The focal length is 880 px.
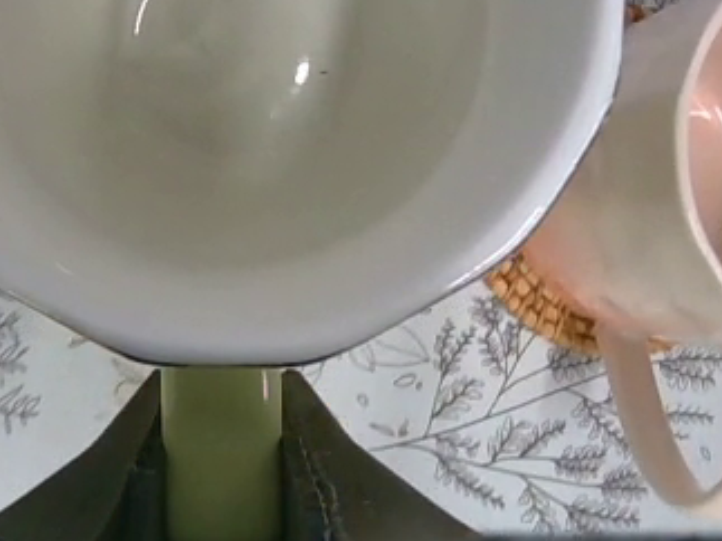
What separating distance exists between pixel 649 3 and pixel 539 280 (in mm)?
95

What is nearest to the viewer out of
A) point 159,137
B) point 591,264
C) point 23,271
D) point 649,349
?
point 23,271

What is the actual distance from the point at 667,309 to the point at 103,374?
146 mm

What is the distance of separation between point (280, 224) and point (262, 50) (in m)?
0.031

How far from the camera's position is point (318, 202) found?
0.111m

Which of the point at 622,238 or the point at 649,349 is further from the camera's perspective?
the point at 649,349

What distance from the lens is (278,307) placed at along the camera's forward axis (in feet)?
0.314

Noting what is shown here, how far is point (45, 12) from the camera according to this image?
0.109 m

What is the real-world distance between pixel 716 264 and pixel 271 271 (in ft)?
0.379

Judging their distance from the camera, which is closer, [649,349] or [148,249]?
[148,249]

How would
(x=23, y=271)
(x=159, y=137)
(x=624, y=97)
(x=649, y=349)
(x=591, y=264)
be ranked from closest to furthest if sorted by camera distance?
1. (x=23, y=271)
2. (x=159, y=137)
3. (x=624, y=97)
4. (x=591, y=264)
5. (x=649, y=349)

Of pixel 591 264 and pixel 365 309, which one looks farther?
pixel 591 264

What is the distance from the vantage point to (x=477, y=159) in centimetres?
10.2

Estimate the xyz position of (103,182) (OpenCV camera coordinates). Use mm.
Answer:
(-33, -11, 108)

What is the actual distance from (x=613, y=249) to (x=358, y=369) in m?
0.085

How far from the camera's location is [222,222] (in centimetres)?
11.0

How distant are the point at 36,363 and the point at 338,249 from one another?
0.165m

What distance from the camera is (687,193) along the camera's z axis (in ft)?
0.593

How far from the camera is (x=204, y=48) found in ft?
0.407

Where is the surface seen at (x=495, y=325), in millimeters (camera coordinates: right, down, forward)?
(40, 17, 274)

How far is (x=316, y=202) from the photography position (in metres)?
0.111

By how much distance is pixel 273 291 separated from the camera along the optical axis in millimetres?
97

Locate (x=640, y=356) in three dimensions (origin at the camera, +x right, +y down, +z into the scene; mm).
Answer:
(75, 23, 251)
